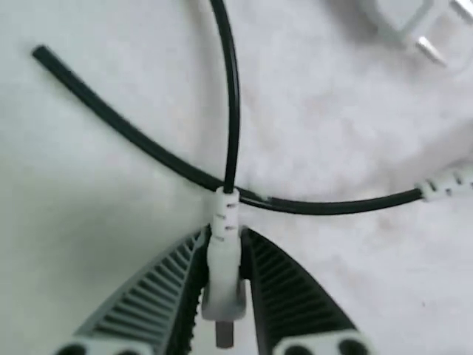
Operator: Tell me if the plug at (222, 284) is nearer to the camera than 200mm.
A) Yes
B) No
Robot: A
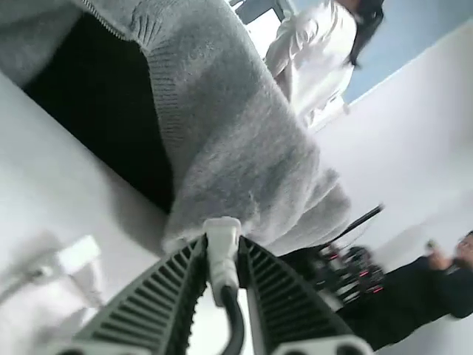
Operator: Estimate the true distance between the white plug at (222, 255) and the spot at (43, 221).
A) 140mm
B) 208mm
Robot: B
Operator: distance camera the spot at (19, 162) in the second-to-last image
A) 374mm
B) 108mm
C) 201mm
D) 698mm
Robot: B
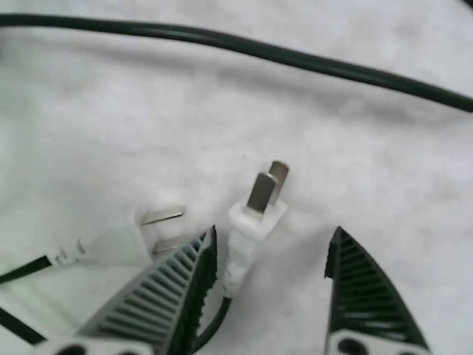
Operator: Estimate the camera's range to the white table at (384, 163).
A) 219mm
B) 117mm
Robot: B
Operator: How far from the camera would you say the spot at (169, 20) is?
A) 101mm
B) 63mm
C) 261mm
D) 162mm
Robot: A
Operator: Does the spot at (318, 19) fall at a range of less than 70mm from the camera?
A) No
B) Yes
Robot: A
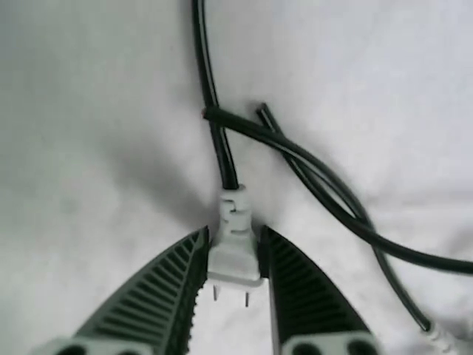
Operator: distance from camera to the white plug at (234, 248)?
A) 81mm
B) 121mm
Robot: B
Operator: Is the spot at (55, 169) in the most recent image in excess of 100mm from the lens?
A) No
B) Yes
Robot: B
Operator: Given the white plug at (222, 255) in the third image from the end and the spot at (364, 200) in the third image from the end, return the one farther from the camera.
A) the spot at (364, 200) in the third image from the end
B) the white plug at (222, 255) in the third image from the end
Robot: A
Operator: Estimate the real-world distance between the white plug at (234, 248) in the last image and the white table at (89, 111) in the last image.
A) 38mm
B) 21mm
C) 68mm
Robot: C
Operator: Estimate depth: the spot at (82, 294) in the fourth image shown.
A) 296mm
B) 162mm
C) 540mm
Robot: B
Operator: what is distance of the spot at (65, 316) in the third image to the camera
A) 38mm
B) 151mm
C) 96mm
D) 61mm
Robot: B
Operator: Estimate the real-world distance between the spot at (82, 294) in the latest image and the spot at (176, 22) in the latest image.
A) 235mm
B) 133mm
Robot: B
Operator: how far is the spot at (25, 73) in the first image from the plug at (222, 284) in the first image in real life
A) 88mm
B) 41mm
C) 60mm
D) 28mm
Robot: A
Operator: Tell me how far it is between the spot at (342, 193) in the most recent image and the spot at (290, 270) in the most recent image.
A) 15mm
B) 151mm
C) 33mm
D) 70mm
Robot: C
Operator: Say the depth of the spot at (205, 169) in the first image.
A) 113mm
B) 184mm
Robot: A
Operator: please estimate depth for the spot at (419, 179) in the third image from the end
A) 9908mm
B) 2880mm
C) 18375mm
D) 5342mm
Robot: B
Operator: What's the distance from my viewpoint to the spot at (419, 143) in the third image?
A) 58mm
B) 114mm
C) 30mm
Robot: B
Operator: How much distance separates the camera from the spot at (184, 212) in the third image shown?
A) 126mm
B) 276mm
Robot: A
